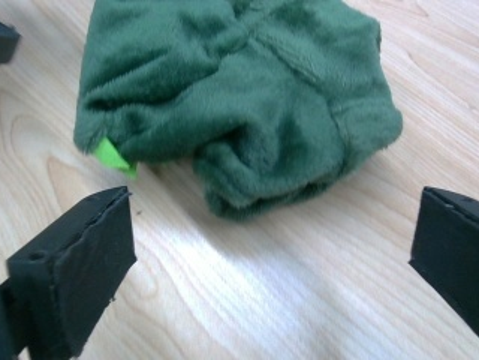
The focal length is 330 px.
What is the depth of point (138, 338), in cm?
13.7
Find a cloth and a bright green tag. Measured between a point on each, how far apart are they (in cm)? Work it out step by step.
Cloth: at (240, 84), depth: about 13.8 cm
Bright green tag: at (105, 153), depth: about 14.2 cm
Offset in the image plane: about 6.6 cm
Depth offset = 14.2 - 13.8 = 0.4 cm
Total distance = sqrt(offset in the image plane^2 + depth offset^2) = sqrt(6.6^2 + 0.4^2) = 6.6 cm
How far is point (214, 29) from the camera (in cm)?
15.3
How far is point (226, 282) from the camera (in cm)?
14.9
